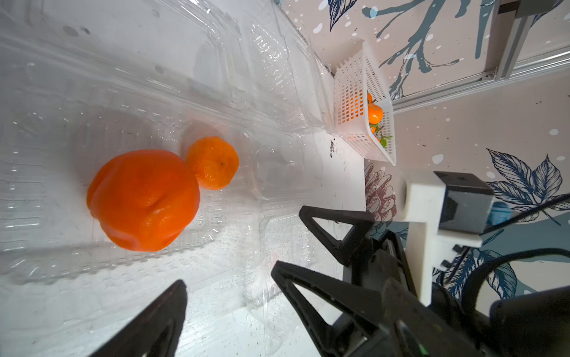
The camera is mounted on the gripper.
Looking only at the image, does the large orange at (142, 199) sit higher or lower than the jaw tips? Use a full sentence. The large orange at (142, 199) is higher in the image.
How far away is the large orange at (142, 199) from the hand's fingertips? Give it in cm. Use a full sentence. From the fingertips, the distance to the large orange at (142, 199) comes to 11.4 cm.
